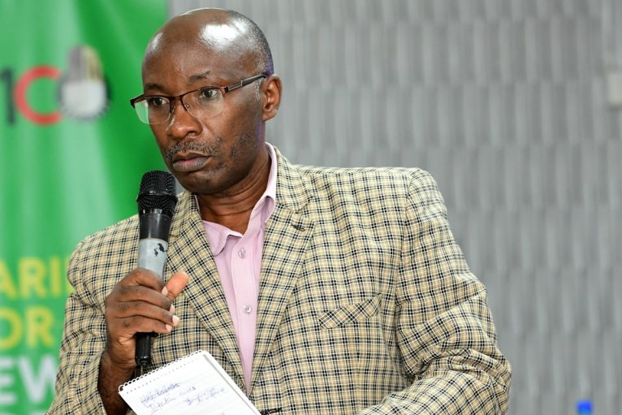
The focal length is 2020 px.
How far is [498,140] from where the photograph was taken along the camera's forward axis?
8.29 m

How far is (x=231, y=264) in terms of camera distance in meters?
3.59

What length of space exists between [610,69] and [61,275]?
2390 mm

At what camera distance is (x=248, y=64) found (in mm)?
3492

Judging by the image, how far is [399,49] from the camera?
27.2 feet

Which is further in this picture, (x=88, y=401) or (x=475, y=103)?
(x=475, y=103)

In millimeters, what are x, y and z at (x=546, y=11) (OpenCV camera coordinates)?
(972, -806, 8358)

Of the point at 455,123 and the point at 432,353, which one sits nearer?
the point at 432,353

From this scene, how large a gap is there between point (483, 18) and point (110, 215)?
173 cm

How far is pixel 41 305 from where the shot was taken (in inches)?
314

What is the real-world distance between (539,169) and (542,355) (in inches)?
29.9

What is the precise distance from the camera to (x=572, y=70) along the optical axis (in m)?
8.33

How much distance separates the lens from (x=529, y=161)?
8.29m

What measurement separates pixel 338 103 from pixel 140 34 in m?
0.86

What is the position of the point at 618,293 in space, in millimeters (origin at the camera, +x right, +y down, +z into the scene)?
(1258, 352, 8293)

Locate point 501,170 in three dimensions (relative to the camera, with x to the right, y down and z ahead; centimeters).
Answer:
(78, -15, 829)

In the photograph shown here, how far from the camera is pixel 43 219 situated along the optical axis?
8019mm

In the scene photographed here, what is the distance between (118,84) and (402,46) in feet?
3.86

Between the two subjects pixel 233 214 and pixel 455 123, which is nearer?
pixel 233 214

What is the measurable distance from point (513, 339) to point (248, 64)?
4.89 metres

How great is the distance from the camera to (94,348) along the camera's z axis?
135 inches
